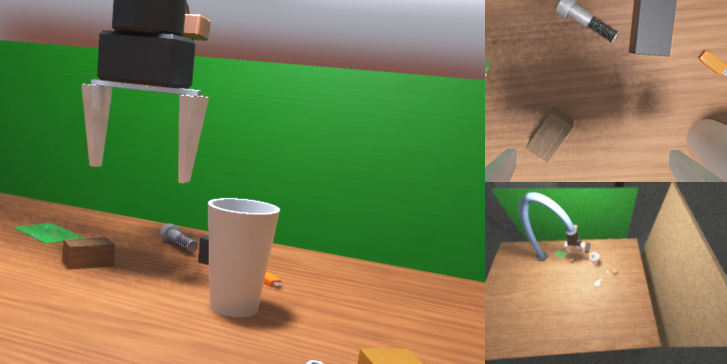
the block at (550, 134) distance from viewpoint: 10 in
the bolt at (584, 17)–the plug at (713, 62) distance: 6 in
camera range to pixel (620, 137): 11 in
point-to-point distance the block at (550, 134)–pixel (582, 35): 4 in
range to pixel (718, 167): 8 in
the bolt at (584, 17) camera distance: 9 in
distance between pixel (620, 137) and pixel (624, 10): 6 in
